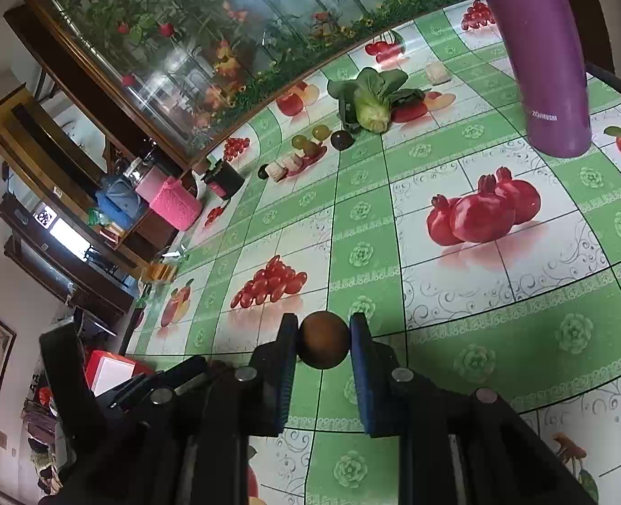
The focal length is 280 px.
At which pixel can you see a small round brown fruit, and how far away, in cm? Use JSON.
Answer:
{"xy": [323, 346], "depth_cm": 10.5}

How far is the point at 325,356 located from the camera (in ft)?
0.346

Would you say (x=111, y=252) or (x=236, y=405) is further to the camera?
(x=111, y=252)

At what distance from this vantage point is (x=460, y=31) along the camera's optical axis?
0.302 m

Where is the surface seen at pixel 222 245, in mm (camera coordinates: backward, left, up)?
(-384, 126, 10)

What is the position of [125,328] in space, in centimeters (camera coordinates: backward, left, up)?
(-284.9, 233.2, -94.2)

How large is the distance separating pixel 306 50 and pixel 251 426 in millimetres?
1328

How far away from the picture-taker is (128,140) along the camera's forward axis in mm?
1312

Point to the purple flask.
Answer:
(547,58)

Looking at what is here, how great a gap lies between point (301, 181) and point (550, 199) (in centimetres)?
28.5

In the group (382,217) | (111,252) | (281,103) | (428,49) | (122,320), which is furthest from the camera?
(122,320)

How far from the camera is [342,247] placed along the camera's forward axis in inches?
8.96

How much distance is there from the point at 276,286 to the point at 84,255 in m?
4.583

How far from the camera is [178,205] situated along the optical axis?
20.31 inches

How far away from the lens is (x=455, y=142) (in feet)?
0.719

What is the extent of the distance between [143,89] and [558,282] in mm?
1693

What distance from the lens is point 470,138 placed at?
21.0 cm

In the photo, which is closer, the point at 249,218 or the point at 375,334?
the point at 375,334

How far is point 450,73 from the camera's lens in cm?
30.5
